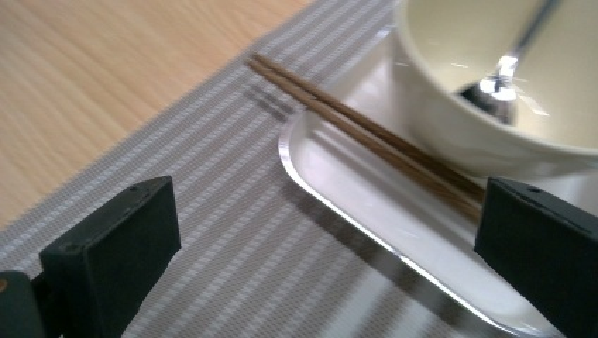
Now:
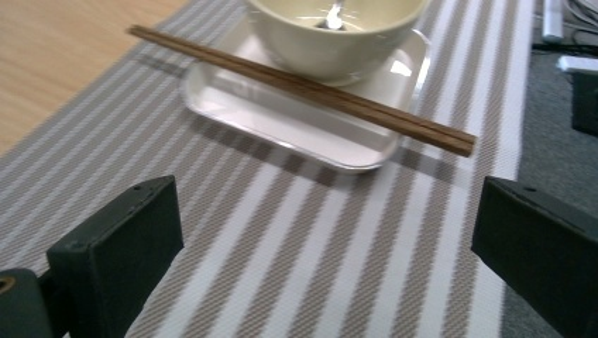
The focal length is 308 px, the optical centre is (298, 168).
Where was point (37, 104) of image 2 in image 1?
[114, 119]
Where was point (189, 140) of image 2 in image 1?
[279, 209]
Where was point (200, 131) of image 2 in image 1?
[294, 200]
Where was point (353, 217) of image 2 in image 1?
out of view
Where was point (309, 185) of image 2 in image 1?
[426, 316]
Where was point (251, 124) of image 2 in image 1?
[356, 208]
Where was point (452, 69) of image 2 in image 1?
out of view
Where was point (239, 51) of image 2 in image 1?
[353, 93]
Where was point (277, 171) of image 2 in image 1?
[385, 283]
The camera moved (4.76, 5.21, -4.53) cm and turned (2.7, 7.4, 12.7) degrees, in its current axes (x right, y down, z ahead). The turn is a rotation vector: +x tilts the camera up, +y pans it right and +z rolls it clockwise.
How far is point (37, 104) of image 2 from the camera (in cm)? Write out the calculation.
In image 1: (114, 119)
Lens distortion: small
Corrected for the turn = (114, 119) rotated by (-2.7, -7.4, -12.7) degrees = (51, 180)
Disparity in y = 180 − 104 = 76 px
Pixels from centre = 180 − 168 = 12 px
Depth = (focal length × move down − pixels from centre × move ahead) / disparity = (308 × 5.21 − 12 × (-4.53)) / 76 = (1604.68 − (-54.36)) / 76 = 1659.04 / 76 = 21.8 cm
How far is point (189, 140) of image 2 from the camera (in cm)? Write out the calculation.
In image 1: (279, 209)
Lens distortion: small
Corrected for the turn = (279, 209) rotated by (-2.7, -7.4, -12.7) degrees = (250, 232)
Disparity in y = 232 − 140 = 92 px
Pixels from centre = 232 − 168 = 64 px
Depth = (focal length × move down − pixels from centre × move ahead) / disparity = (308 × 5.21 − 64 × (-4.53)) / 92 = (1604.68 − (-289.92)) / 92 = 1894.6 / 92 = 20.6 cm
